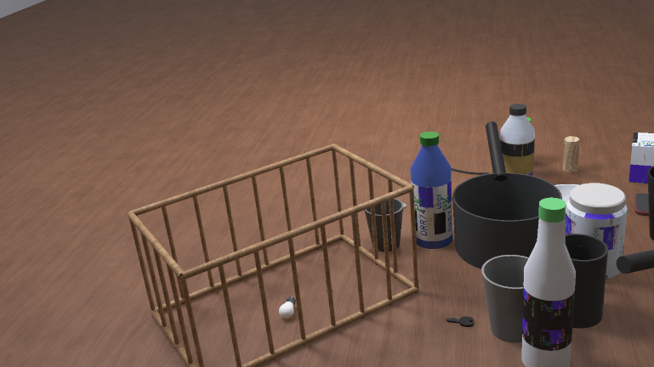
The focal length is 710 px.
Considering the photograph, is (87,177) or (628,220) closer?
(628,220)

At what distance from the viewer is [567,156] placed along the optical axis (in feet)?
4.590

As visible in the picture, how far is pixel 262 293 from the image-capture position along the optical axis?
0.936 m

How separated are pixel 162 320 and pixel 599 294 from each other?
0.619m

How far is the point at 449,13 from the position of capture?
2.708 meters

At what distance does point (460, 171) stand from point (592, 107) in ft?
1.532

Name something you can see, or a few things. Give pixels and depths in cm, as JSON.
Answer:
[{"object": "bulb", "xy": [287, 308], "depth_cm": 105.5}, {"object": "jar", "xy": [599, 218], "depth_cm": 103.1}, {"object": "bottle", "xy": [518, 142], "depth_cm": 133.0}, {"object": "key", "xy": [463, 321], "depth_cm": 101.8}]

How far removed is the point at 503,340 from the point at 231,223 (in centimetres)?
44.3

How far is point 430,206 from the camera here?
3.840 feet

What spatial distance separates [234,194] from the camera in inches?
57.66

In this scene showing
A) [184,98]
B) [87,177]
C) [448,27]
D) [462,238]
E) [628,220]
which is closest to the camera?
[462,238]

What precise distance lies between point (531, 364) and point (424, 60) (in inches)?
55.38

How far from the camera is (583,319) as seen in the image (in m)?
0.980

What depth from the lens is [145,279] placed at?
1074 mm

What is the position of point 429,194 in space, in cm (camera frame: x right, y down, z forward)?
(16.6, 1.9, 116.1)

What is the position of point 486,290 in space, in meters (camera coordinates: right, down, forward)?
(0.213, 0.144, 0.961)

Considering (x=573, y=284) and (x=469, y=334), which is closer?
(x=573, y=284)

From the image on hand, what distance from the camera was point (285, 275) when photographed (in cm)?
117.3
